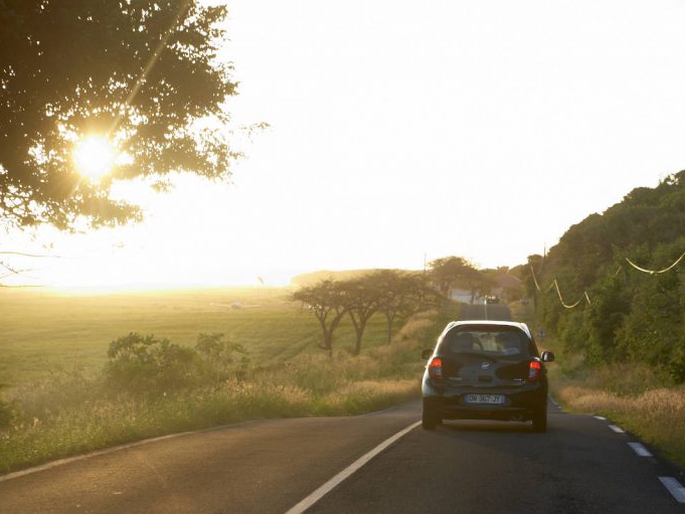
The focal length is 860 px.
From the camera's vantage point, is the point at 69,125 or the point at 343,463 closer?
the point at 343,463

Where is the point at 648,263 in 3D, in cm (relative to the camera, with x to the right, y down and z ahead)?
(1589, 31, 4496)

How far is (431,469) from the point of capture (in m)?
9.16

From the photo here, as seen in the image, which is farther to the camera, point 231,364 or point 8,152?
point 231,364

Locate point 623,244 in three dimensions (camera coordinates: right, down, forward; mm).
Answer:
(20521, -882, 63263)

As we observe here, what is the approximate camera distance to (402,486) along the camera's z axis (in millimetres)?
8085

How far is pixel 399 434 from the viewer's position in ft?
41.9

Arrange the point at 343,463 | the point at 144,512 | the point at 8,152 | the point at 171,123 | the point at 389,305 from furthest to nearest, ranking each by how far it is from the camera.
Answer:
the point at 389,305 → the point at 171,123 → the point at 8,152 → the point at 343,463 → the point at 144,512

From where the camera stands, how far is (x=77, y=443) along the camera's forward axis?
10675 mm

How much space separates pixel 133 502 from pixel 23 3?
6297 millimetres

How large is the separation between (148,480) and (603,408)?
607 inches

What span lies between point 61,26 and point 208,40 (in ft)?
11.5

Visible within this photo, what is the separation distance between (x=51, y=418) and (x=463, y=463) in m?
7.65

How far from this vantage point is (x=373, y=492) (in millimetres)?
7773

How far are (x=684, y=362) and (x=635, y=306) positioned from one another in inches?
408

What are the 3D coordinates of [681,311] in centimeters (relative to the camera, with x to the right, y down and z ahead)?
(1203, 193, 3071)

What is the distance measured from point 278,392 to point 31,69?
1192 centimetres

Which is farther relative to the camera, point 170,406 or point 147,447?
point 170,406

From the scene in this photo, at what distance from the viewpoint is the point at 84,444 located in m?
10.7

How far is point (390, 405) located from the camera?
29286 millimetres

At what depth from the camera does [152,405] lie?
1569 cm

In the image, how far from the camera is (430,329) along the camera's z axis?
78.3 metres

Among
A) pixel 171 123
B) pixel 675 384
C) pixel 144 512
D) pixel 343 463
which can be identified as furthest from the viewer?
pixel 675 384
